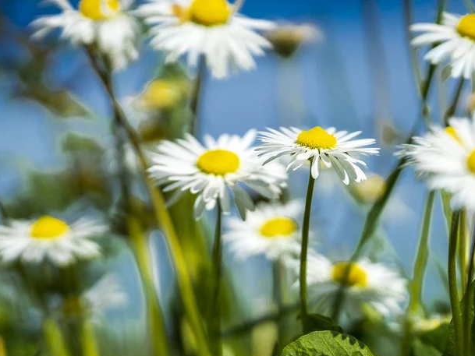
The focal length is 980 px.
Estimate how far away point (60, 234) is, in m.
0.276
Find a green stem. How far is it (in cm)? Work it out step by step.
Location: (305, 251)
Endpoints: (305, 330), (310, 171)
Apparent span = sqrt((310 - 305)**2 + (330 - 171)**2) = 159 px
Real span ~ 3.1 cm
Distance from the camera = focal length * real span / apparent span = 980 * 3.1 / 159 = 19.1 cm
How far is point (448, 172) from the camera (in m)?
0.156
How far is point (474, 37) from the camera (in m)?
0.208
